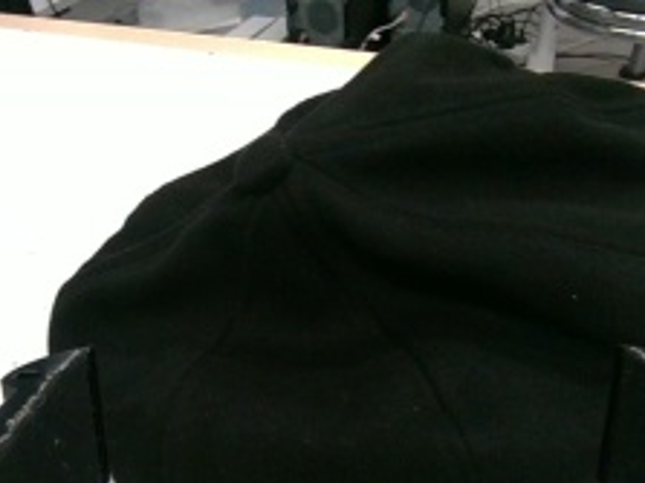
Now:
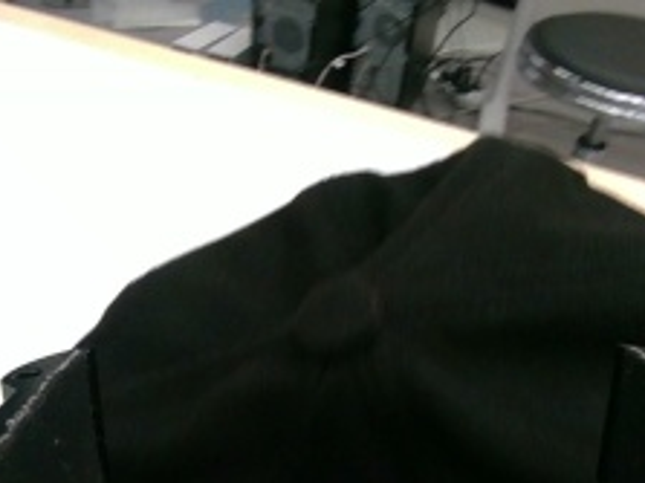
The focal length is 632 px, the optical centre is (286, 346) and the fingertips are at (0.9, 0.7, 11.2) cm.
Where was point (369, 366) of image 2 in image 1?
[285, 192]
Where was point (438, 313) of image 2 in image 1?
[336, 150]
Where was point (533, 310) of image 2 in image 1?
[410, 140]
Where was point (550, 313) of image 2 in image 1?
[424, 140]
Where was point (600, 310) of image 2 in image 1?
[468, 133]
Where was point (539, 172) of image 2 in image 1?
[439, 53]
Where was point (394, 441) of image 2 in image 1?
[311, 245]
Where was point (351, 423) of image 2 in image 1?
[278, 236]
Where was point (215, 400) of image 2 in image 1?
[189, 242]
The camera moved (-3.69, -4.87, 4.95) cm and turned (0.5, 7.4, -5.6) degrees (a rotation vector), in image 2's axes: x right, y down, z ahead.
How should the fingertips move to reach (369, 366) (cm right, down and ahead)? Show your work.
Match in image 1: (285, 192)
Lens distortion: small
Without the rotation = (285, 192) rotated by (-0.5, -7.4, 5.6) degrees = (218, 193)
Parallax in y = 193 - 366 = -173 px
Pixels from centre = 193 - 346 = -153 px
Depth = (focal length · move down - pixels from centre · move ahead) / parallax = (632 · (-4.87) - (-153) · 4.95) / (-173) = (-3077.84 - (-757.35)) / (-173) = -2320.49 / (-173) = 13.4 cm
Right of the camera = (x - centre x) · depth / focal length = (369 - 286) · 13.4 / 632 = 1.8 cm
Down from the camera = (y - centre y) · depth / focal length = (366 - 346) · 13.4 / 632 = 0.4 cm
Offset = (right, down, depth) - fingertips = (1.8, 0.4, 13.4) - (0.9, 0.7, 11.2) = (0.9, -0.3, 2.2) cm
Would closing now pinch that exact spot? no
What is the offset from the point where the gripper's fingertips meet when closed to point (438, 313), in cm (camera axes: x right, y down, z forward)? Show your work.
Match in image 1: (336, 150)
Lens distortion: small
Without the rotation = (336, 150) rotated by (-0.5, -7.4, 5.6) degrees = (273, 159)
Parallax in x = 273 - 438 = -165 px
Pixels from centre = 273 - 286 = -13 px
Depth = (focal length · move right - pixels from centre · move ahead) / parallax = (632 · (-3.69) - (-13) · 4.95) / (-165) = (-2332.08 - (-64.35)) / (-165) = -2267.73 / (-165) = 13.7 cm
Right of the camera = (x - centre x) · depth / focal length = (438 - 286) · 13.7 / 632 = 3.3 cm
Down from the camera = (y - centre y) · depth / focal length = (313 - 346) · 13.7 / 632 = -0.7 cm
Offset = (right, down, depth) - fingertips = (3.3, -0.7, 13.7) - (0.9, 0.7, 11.2) = (2.4, -1.4, 2.5) cm
Would closing now pinch that exact spot? no
